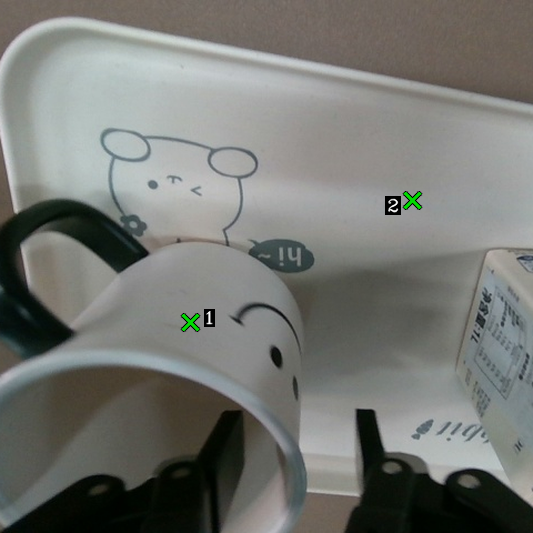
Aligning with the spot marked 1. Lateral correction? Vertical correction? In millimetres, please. left: 25, up: 53
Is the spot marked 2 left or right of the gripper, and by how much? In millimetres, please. right: 46
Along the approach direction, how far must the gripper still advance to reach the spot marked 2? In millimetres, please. 21
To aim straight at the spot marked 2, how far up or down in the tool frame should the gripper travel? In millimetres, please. up: 90
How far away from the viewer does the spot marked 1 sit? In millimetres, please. 112
